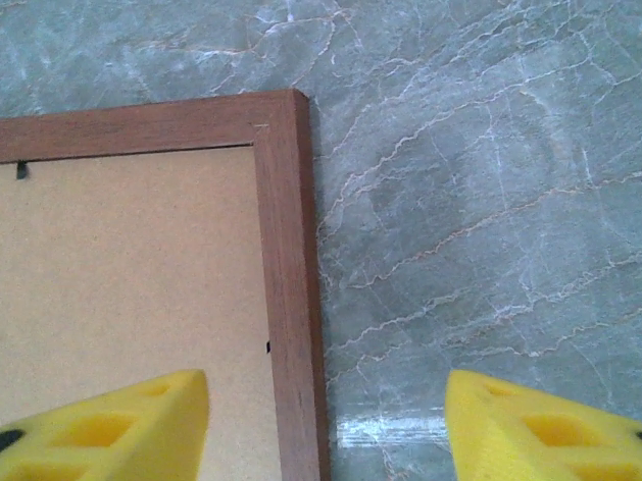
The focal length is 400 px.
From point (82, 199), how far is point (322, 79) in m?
0.107

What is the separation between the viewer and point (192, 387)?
0.272ft

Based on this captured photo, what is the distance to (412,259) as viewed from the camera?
0.137 meters

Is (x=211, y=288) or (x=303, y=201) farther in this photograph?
(x=211, y=288)

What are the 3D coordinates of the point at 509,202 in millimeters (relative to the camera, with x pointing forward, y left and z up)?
(127, -61, 12)

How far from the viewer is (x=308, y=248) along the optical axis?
0.136 metres

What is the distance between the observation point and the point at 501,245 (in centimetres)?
13.0

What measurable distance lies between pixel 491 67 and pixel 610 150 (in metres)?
0.044

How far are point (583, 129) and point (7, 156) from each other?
20.5cm

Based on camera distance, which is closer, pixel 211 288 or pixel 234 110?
pixel 234 110

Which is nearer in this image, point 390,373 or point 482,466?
point 482,466

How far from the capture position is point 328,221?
14.2cm

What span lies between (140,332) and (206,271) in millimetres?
43

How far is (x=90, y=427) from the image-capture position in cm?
7.1

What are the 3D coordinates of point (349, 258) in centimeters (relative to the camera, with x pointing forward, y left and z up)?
(14.3, -1.0, -0.6)

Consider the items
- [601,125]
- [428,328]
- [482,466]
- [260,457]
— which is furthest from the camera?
[260,457]

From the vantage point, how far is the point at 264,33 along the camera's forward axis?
0.135 metres

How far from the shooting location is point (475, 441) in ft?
0.251

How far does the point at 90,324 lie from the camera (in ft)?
0.564

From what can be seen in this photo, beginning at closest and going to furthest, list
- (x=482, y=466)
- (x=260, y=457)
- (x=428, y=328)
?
(x=482, y=466) → (x=428, y=328) → (x=260, y=457)

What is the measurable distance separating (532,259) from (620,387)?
0.171 ft

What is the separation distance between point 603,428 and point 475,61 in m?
0.104

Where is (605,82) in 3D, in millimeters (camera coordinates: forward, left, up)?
(115, -84, 47)
